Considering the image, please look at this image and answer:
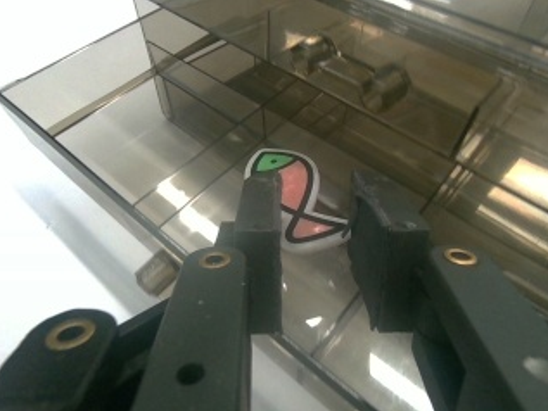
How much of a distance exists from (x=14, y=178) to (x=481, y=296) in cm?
21.5

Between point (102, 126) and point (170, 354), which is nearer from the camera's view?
point (170, 354)

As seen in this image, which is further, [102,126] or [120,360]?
[102,126]

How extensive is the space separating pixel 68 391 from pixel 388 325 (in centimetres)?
6.3

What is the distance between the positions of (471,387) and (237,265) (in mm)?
44

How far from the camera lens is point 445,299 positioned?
6.5cm

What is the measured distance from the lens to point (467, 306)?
59 mm

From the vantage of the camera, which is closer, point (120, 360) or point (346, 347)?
point (120, 360)

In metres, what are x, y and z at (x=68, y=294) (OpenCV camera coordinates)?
(-0.084, 0.037, 0.156)

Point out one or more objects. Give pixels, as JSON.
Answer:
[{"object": "drawer", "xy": [95, 109]}]

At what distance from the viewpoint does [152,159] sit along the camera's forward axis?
0.207 metres

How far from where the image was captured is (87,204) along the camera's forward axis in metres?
0.185

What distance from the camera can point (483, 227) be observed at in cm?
17.9

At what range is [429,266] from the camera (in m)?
0.072

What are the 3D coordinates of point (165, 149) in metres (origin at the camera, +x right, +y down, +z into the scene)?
(-0.061, -0.032, 0.213)

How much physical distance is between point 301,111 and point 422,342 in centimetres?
17.9

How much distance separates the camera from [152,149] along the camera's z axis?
0.696 ft

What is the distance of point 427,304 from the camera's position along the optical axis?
7.4cm
